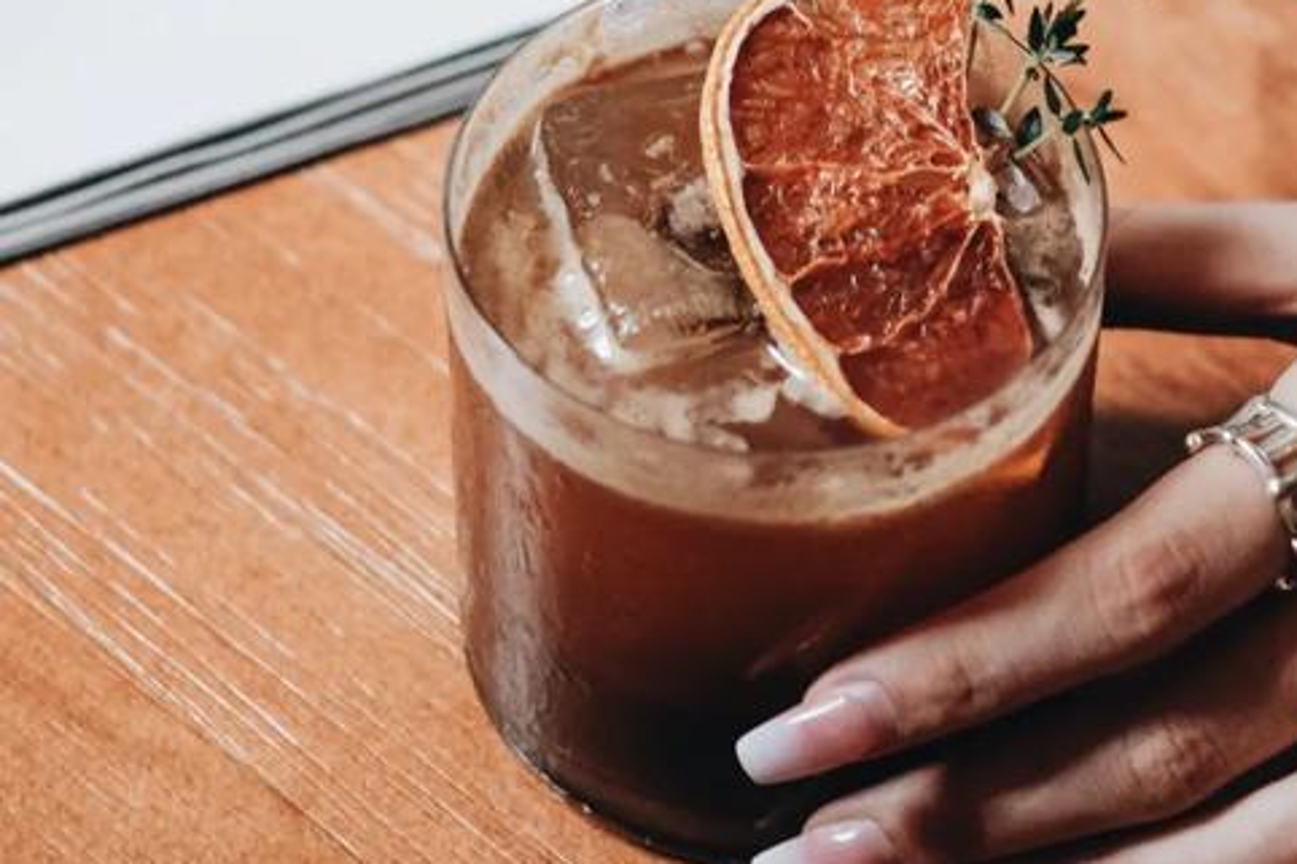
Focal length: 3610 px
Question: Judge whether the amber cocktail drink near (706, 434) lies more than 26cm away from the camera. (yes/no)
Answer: Yes

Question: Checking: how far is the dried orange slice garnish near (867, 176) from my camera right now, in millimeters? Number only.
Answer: 471

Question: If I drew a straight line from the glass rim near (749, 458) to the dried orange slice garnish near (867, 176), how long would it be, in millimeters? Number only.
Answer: 45

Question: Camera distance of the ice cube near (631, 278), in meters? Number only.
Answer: 0.475

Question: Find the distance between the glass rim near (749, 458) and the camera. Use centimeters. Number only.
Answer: 44.6

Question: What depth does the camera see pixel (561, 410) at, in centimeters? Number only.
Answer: 45.3

